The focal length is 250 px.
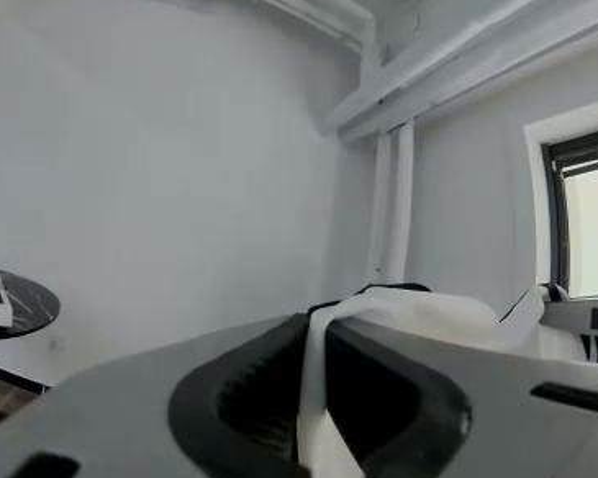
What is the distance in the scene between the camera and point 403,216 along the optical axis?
130.6 cm

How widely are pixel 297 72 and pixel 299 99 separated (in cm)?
24.1

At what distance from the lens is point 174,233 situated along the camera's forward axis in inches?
51.36

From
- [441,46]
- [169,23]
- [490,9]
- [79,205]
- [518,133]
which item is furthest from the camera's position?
[169,23]

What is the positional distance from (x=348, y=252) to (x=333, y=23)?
169.6 cm

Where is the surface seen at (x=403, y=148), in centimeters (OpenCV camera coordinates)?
(62.8, -52.9, 132.8)

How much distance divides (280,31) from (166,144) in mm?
1308

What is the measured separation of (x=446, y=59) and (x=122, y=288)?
2.038m

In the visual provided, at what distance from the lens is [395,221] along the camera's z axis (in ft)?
4.322

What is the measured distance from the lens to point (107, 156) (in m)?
1.132

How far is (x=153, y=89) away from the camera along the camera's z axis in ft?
3.963

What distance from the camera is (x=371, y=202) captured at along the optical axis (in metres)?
1.871

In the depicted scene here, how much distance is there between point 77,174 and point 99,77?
617 mm

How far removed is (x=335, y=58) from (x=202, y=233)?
1792 mm

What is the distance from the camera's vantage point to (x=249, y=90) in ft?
4.789

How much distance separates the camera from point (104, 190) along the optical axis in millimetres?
1138

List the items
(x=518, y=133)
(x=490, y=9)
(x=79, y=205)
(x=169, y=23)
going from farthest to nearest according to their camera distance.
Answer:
1. (x=169, y=23)
2. (x=79, y=205)
3. (x=518, y=133)
4. (x=490, y=9)

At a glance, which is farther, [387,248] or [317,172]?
[317,172]

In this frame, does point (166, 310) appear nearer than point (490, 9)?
No

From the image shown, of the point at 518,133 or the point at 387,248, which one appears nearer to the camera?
the point at 518,133

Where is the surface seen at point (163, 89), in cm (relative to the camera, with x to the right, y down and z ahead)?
(-85.3, -89.0, 123.2)

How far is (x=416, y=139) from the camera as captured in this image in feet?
4.877

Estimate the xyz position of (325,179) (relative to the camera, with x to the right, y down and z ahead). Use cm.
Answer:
(18.5, -42.1, 169.8)
